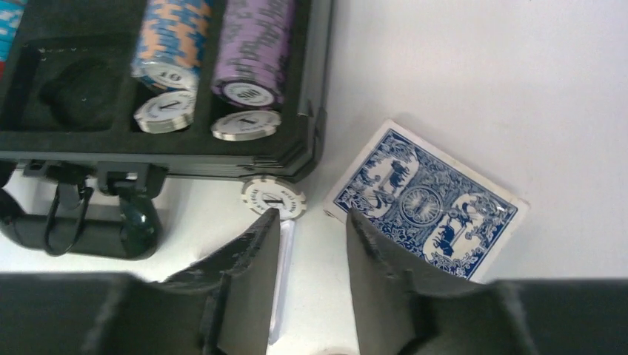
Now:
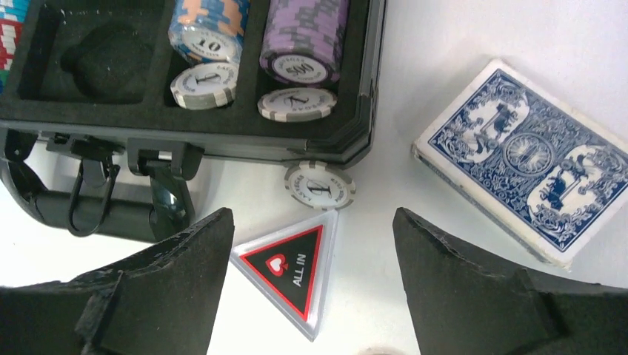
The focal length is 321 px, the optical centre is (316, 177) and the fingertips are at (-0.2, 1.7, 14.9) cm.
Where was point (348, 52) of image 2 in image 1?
[291, 77]
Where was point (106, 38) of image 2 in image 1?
[81, 72]
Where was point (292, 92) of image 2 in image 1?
[245, 114]
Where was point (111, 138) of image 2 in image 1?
[82, 163]
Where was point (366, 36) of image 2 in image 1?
[305, 64]
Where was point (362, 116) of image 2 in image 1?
[300, 134]
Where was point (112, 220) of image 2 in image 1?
[85, 239]
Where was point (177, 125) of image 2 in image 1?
[141, 148]
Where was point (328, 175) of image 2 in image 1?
[278, 188]
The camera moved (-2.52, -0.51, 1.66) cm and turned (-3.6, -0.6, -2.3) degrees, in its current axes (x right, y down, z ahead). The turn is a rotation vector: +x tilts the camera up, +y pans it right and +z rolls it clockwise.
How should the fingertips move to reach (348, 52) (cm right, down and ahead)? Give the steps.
Same point in image 1: (291, 77)
Lens distortion: small
With the camera's turn undone = (291, 77) rotated by (3.6, 0.6, 2.3) degrees = (298, 54)
Disparity in x = 298 - 348 = -50 px
Pixels from centre = 298 - 316 = -18 px
Depth = (focal length * move right - pixels from centre * move ahead) / disparity = (321 * (-2.52) - (-18) * 1.66) / (-50) = (-808.92 - (-29.88)) / (-50) = -779.04 / (-50) = 15.6 cm
Right of the camera = (x - centre x) * depth / focal length = (348 - 316) * 15.6 / 321 = 1.6 cm
Down from the camera = (y - centre y) * depth / focal length = (52 - 177) * 15.6 / 321 = -6.1 cm
Offset = (right, down, depth) - fingertips = (1.6, -6.1, 15.6) - (-0.2, 1.7, 14.9) = (1.8, -7.8, 0.7) cm
Between the fingers? no
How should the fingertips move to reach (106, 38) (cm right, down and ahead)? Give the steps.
Same point in image 1: (81, 72)
Lens distortion: small
With the camera's turn undone = (81, 72) rotated by (3.6, 0.6, 2.3) degrees = (85, 41)
Disparity in x = 85 - 106 = -21 px
Pixels from centre = 85 - 316 = -231 px
Depth = (focal length * move right - pixels from centre * move ahead) / disparity = (321 * (-2.52) - (-231) * 1.66) / (-21) = (-808.92 - (-383.46)) / (-21) = -425.46 / (-21) = 20.3 cm
Right of the camera ~ -13.5 cm
Down from the camera ~ -9.0 cm
Offset = (right, down, depth) - fingertips = (-13.5, -9.0, 20.3) - (-0.2, 1.7, 14.9) = (-13.3, -10.7, 5.4) cm
Between the fingers? no
